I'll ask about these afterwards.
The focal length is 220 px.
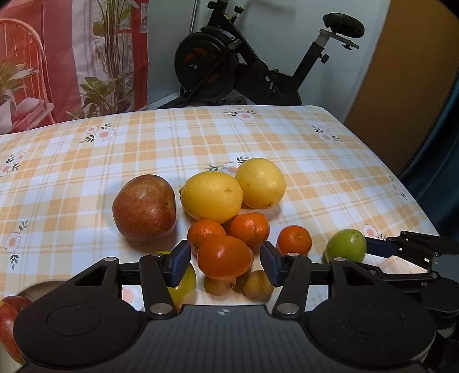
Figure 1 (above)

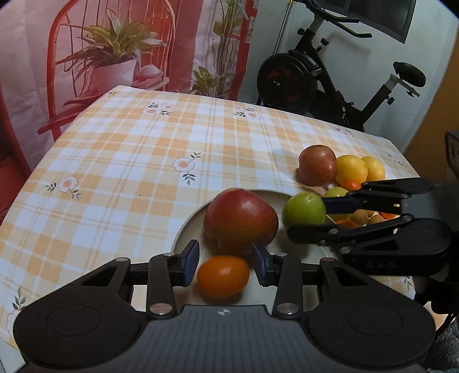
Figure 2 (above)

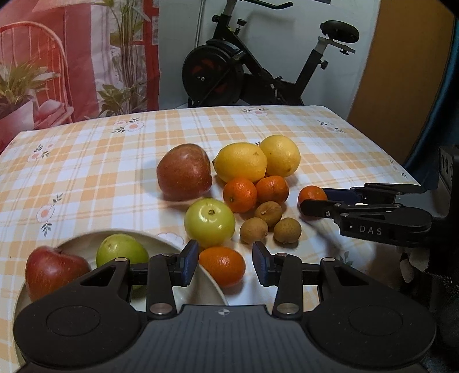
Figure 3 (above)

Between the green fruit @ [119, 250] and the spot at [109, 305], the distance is 9.7 cm.
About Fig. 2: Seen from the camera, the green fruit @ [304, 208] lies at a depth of 19.5 cm.
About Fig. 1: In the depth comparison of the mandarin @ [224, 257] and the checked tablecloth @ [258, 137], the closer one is the mandarin.
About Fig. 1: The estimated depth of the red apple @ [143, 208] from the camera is 17.5 cm.
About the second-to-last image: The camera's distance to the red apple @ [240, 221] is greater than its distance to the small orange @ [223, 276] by 2.9 cm.
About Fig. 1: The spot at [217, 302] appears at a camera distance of 17.6 cm.
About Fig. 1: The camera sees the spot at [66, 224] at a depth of 19.7 cm.
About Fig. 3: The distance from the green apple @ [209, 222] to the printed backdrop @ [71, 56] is 69.3 cm.
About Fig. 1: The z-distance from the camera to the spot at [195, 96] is 135.7 cm.
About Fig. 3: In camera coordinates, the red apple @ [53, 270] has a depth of 10.4 cm.
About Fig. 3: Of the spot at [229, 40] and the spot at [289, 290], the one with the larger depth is the spot at [229, 40].
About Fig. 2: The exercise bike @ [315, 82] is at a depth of 118.0 cm.
